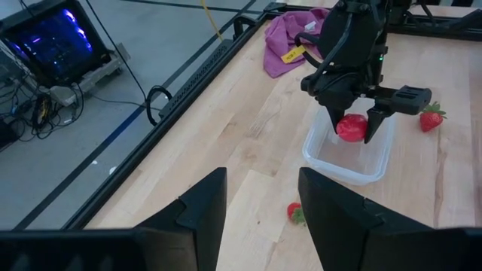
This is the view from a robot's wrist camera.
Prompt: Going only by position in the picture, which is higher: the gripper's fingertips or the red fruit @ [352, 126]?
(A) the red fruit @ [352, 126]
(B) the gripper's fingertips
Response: A

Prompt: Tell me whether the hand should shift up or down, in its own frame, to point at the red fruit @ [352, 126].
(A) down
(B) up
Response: A

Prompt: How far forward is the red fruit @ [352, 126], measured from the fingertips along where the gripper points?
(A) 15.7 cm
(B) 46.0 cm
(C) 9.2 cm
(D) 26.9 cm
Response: D

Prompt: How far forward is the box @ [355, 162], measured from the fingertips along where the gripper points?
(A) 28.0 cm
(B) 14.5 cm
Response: A

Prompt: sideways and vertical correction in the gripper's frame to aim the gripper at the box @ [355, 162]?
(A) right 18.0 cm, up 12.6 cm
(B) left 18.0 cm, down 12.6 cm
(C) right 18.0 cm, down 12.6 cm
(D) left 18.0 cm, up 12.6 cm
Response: C

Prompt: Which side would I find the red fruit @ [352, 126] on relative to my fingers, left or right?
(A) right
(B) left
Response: A

